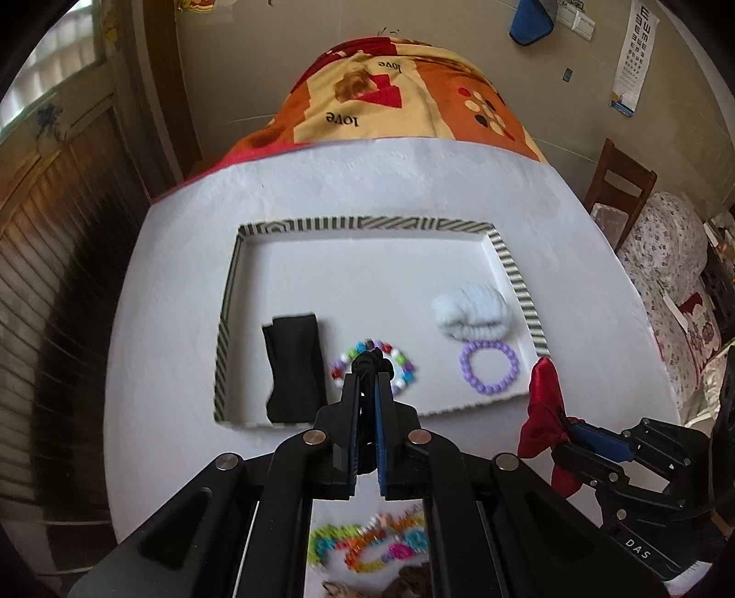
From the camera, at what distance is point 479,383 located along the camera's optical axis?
0.871 ft

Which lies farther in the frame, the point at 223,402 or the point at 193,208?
the point at 193,208

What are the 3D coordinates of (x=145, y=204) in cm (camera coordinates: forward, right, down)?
(43.8, -47.9, -22.3)

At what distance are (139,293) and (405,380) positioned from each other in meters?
0.344

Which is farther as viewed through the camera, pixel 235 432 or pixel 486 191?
pixel 486 191

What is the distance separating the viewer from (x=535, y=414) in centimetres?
13.7

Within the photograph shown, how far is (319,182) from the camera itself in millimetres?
353

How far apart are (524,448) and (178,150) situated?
0.814 metres

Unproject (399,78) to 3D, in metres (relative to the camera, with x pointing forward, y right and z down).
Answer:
(0.435, 0.066, -0.471)

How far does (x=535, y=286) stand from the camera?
0.349 m

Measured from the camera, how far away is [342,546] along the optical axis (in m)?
0.177

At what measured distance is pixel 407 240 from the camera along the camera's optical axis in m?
0.358

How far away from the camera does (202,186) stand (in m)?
0.333

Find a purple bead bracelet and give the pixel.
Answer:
(489, 368)

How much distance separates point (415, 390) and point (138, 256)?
40.7 cm

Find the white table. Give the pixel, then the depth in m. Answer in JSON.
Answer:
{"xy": [184, 322], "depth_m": 0.271}

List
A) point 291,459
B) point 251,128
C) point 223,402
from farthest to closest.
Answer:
point 251,128
point 223,402
point 291,459

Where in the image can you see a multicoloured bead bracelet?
[404,368]

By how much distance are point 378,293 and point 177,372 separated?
0.785 feet

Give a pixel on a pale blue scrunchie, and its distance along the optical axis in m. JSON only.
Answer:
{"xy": [473, 311], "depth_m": 0.273}

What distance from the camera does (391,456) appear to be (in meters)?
0.073
